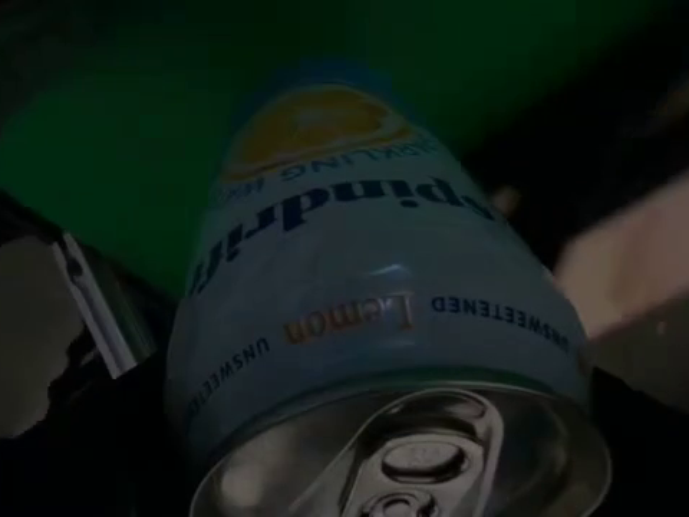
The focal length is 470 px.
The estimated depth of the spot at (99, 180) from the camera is 21 cm.
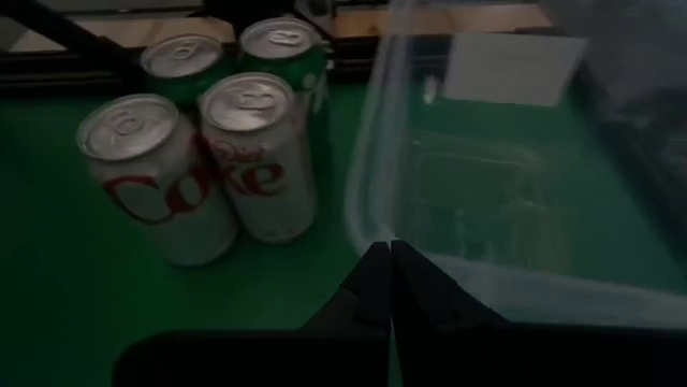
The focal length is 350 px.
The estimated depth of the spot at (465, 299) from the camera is 7 cm.
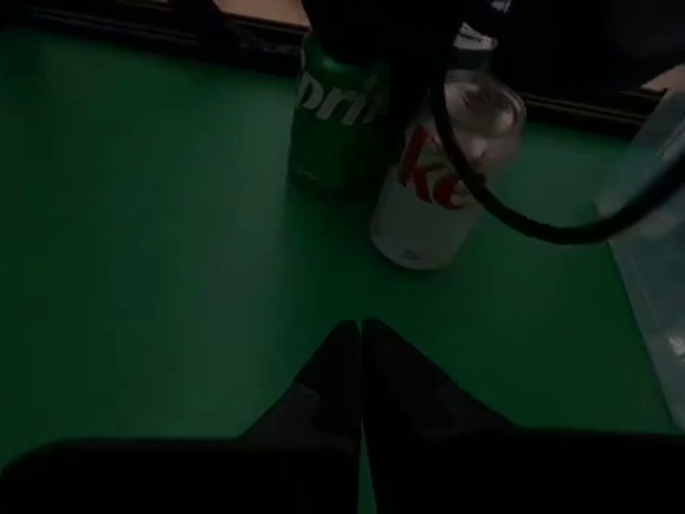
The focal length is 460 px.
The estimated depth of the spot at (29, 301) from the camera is 27 cm.
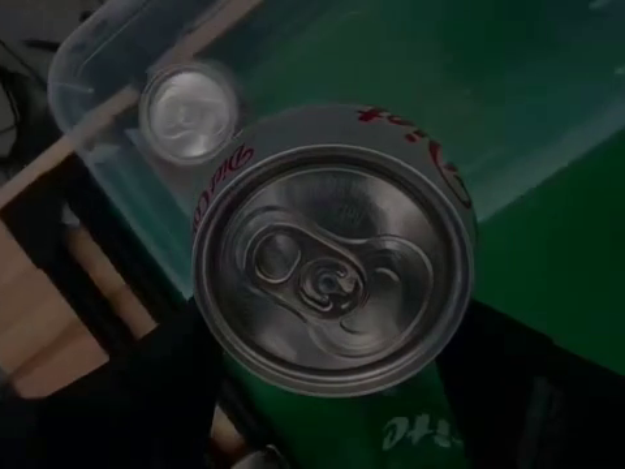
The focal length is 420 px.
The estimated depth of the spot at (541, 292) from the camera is 37 cm.
